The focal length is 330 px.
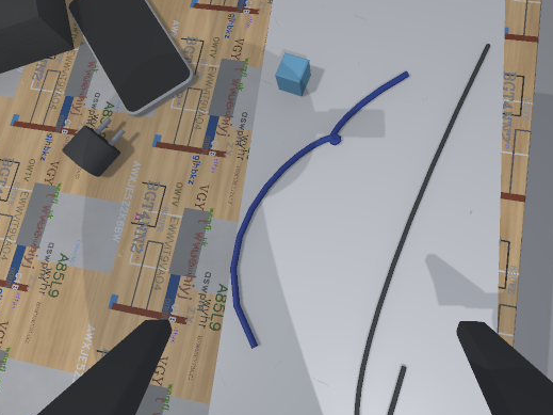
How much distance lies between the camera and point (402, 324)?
25.8 centimetres

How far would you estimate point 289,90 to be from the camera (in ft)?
1.054

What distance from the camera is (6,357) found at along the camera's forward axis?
0.313 m

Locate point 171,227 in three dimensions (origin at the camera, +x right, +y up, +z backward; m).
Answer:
(-0.095, -0.020, -0.315)

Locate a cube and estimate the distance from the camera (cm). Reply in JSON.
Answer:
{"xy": [293, 74], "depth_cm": 30.4}

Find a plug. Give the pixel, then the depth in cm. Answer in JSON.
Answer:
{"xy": [93, 149], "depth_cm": 31.9}

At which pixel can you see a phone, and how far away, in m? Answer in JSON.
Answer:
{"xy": [130, 44], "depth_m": 0.361}

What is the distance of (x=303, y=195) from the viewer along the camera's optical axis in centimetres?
30.0

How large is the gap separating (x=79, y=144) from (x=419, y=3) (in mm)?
345

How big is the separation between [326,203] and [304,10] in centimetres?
20.0

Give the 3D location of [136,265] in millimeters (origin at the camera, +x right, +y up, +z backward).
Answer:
(-124, -53, -312)

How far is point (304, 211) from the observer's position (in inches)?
11.66

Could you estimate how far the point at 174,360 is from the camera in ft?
0.936

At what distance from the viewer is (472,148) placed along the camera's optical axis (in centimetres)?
28.3

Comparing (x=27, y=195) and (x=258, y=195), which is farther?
(x=27, y=195)

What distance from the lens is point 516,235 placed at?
10.19 inches

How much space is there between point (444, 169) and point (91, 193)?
328mm

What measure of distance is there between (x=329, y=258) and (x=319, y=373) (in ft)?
0.311
